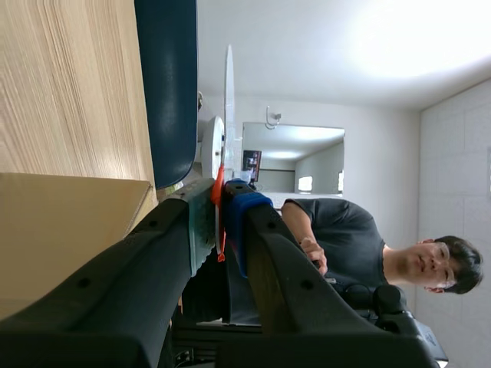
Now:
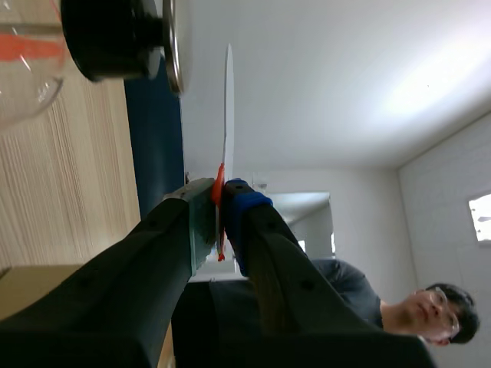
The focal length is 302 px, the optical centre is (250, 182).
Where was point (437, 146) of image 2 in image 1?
[470, 89]
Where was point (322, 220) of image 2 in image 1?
[333, 156]
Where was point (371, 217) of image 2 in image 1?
[384, 159]
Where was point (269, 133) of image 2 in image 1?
[289, 59]
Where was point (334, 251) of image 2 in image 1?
[341, 189]
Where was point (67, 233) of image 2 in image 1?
[66, 143]
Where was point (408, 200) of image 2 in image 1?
[425, 145]
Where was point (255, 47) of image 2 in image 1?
out of view
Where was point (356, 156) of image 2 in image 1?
[379, 93]
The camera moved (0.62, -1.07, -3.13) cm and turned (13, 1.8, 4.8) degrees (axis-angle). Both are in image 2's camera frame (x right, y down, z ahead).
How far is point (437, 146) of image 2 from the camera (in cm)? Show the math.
Match in image 1: (470, 89)
Lens distortion: small
Corrected for the turn = (470, 89) rotated by (-13, -1.8, -4.8) degrees = (441, 145)
Shift in x = 441 - 437 = 4 px, too small to triangulate
Depth ≈ 226.8 cm
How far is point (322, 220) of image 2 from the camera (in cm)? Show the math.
Match in image 1: (333, 156)
Lens distortion: small
Corrected for the turn = (333, 156) rotated by (-13, -1.8, -4.8) degrees = (324, 218)
Shift in x = 324 - 322 = 2 px, too small to triangulate
Depth ≈ 272.5 cm
